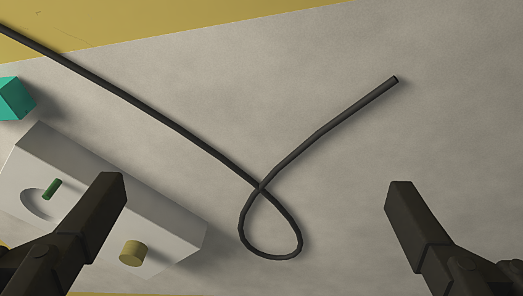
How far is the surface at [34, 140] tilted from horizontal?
about 90 deg
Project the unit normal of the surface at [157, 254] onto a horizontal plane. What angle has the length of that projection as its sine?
about 0 deg
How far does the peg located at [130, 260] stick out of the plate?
about 1.3 centimeters
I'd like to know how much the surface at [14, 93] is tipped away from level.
about 90 deg
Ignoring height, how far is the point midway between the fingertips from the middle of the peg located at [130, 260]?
about 19.0 centimeters
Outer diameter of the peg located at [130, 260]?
about 1.9 centimeters
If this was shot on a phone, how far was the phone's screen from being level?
about 43 deg
